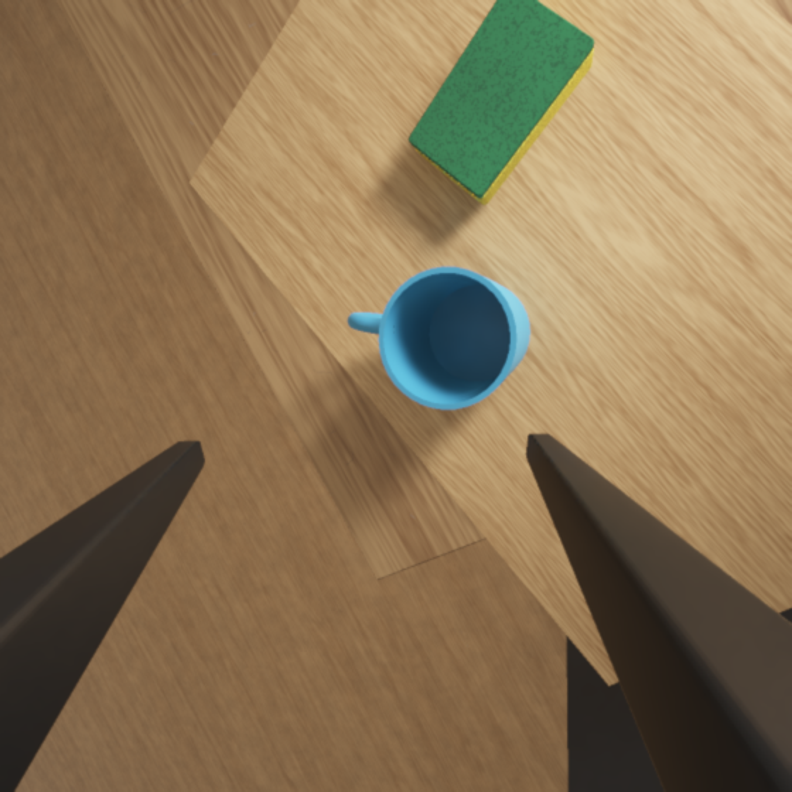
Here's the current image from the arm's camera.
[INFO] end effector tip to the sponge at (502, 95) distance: 24.8 centimeters
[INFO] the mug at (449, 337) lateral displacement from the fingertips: right 4.8 centimeters
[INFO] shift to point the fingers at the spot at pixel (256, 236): left 10.9 centimeters and up 2.8 centimeters
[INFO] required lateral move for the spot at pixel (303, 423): left
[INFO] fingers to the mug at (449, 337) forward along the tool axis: 20.2 centimeters
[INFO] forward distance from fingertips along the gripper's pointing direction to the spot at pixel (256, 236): 28.5 centimeters
